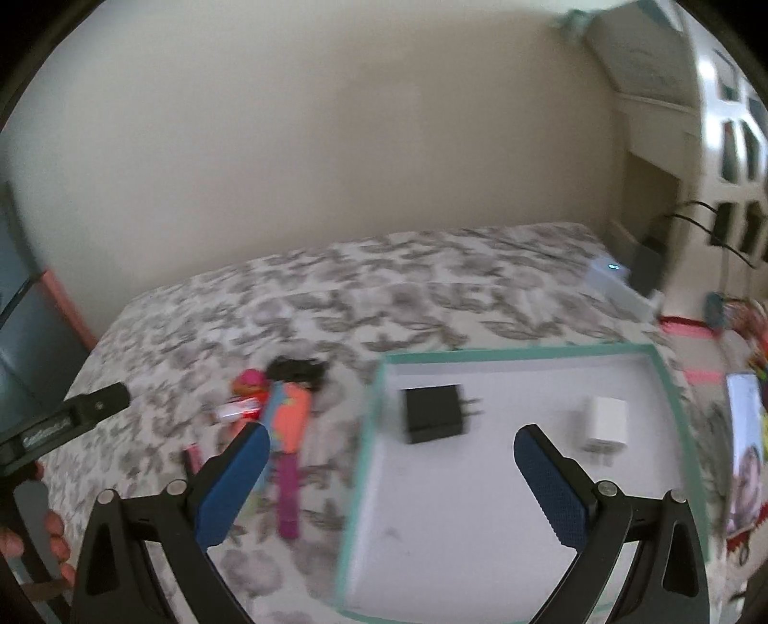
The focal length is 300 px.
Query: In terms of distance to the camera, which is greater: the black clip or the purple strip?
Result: black clip
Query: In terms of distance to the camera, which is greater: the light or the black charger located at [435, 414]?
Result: light
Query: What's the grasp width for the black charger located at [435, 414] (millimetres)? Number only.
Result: 48
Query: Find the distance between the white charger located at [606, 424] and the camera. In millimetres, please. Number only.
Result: 184
